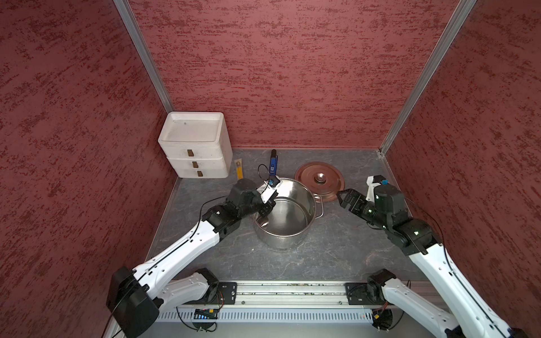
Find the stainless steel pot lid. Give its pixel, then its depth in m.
(325, 179), 1.069 m
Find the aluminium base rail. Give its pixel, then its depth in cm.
(250, 294), 76.7 cm
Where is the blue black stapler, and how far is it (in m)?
(274, 157), 1.136 m
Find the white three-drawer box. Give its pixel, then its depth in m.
(195, 144), 0.914 m
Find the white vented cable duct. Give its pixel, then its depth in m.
(176, 314), 0.710 m
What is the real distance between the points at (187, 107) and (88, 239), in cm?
69.5
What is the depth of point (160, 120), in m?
0.977
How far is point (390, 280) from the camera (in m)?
0.650
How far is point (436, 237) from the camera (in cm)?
47.0
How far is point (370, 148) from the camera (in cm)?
125.4
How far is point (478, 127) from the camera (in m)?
0.686
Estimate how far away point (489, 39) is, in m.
0.654
